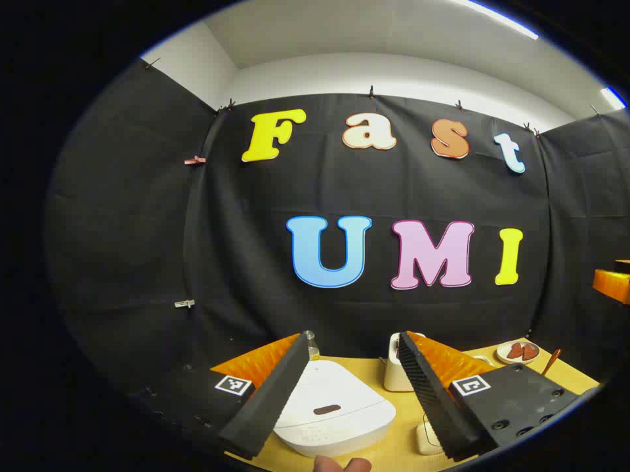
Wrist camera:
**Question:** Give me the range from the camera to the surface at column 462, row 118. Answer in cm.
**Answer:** 70.6 cm

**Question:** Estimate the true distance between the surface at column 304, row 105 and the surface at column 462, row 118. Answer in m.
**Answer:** 0.808 m

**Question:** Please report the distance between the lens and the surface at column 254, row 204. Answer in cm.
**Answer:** 85.3 cm

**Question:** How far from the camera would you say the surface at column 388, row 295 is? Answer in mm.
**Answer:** 746 mm

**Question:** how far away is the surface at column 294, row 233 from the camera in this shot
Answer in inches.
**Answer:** 32.2 in

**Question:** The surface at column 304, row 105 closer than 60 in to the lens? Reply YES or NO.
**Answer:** YES

